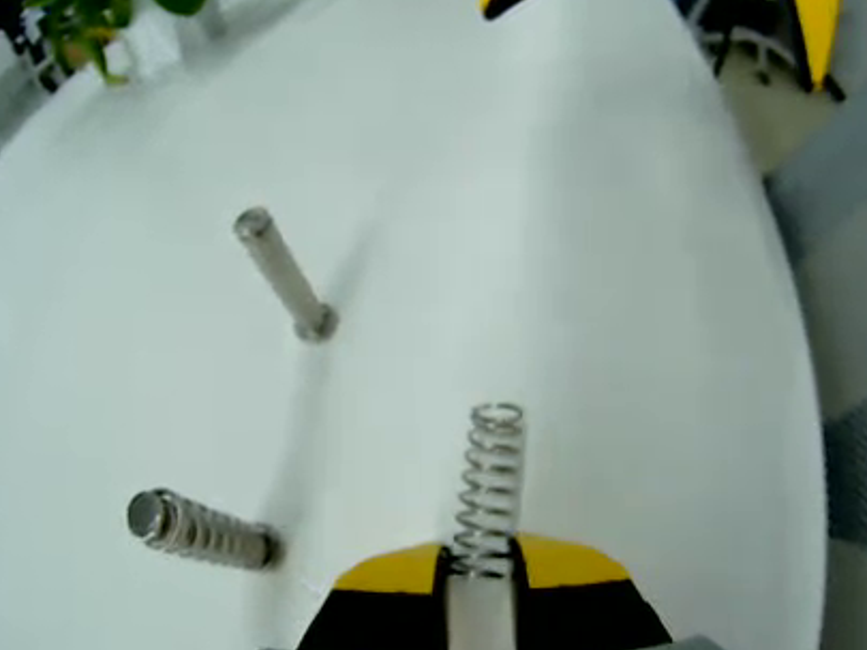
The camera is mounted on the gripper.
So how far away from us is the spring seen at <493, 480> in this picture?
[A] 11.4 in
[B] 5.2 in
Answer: B
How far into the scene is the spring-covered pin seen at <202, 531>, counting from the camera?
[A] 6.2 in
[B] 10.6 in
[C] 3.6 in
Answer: C
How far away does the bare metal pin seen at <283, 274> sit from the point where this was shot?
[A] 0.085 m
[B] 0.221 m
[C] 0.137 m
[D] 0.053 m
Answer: C
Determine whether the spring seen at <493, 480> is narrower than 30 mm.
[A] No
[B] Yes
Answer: B
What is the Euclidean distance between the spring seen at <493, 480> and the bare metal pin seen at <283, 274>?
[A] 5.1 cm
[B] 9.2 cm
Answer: B
